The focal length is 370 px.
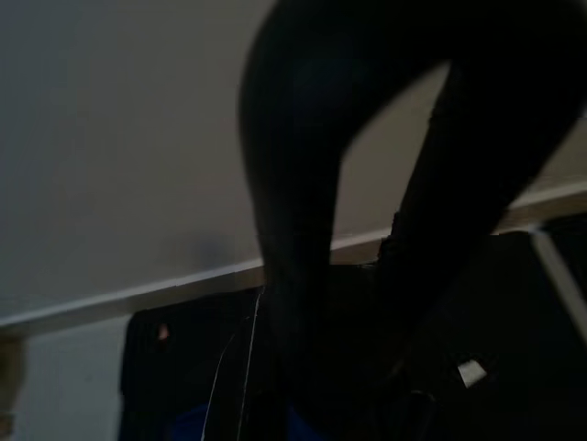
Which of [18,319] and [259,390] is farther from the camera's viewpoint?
[18,319]

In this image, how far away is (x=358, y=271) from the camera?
7.5 centimetres

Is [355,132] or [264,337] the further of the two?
[264,337]

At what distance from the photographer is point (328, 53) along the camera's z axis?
4.1cm

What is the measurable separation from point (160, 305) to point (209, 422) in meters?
0.799

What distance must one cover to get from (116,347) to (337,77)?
0.898m

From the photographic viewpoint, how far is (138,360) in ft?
2.509

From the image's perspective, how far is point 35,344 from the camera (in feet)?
2.739

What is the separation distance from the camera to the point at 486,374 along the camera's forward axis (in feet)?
2.057

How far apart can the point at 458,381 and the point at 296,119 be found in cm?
71.5

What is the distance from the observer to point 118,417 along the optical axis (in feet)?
2.366

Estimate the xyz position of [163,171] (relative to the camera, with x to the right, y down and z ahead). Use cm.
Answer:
(-16.1, -5.5, 46.2)

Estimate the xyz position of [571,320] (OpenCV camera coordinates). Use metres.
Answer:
(0.491, 0.184, 0.648)

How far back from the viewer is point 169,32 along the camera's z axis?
31.9cm

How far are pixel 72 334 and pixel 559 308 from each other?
0.991 meters

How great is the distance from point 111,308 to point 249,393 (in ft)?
2.691

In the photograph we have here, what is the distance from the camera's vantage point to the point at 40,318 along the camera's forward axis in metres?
0.771

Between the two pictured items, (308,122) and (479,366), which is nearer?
(308,122)

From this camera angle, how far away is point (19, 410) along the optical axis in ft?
2.534

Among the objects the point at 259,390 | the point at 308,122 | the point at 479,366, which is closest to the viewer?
the point at 308,122

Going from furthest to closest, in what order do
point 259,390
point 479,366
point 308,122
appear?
point 479,366 → point 259,390 → point 308,122

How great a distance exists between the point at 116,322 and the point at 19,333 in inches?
8.21

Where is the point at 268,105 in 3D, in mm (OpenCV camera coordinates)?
(-3, -13, 43)
